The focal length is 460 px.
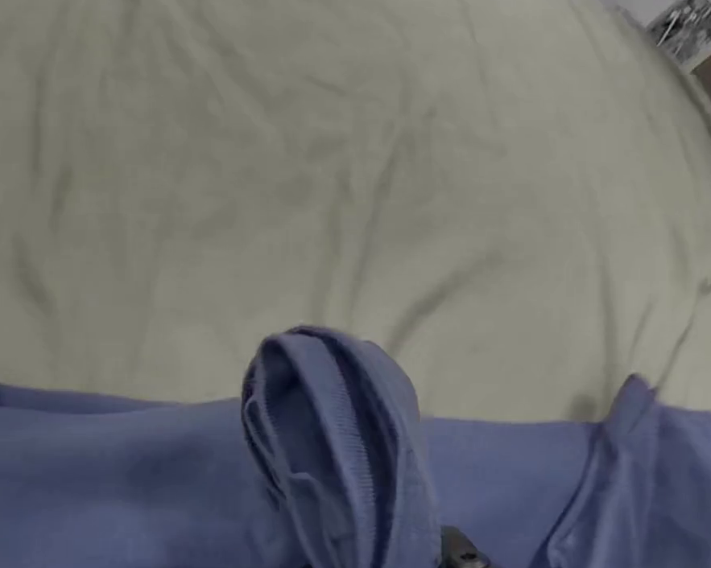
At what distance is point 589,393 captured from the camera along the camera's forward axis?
24.8 cm

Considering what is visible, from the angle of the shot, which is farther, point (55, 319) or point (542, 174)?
point (542, 174)

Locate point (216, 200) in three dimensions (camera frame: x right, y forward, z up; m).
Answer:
(-0.063, 0.199, 0.038)

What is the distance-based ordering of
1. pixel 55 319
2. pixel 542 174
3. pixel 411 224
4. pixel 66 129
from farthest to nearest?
pixel 542 174
pixel 411 224
pixel 66 129
pixel 55 319

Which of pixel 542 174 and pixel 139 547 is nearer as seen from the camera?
pixel 139 547

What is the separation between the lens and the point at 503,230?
273 mm

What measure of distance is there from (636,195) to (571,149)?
0.096 meters

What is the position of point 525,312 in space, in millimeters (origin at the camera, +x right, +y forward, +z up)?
(98, 251, -16)

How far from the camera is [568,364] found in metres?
0.249

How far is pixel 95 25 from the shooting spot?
21.8 centimetres

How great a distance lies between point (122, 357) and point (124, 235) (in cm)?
5.1

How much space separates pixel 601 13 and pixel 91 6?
2.994ft

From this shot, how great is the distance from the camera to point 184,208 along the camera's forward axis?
0.625 ft

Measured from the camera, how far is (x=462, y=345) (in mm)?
223

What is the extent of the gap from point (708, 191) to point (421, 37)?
510mm

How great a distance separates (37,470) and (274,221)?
141 mm

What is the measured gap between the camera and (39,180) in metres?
0.167

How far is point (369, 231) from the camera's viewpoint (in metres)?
0.227

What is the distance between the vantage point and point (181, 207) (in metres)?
0.190

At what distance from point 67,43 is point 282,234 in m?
0.175

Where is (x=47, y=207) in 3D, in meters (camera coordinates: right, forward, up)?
(-0.129, 0.164, 0.035)

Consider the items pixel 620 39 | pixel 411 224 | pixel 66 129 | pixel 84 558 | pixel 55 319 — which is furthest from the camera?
pixel 620 39
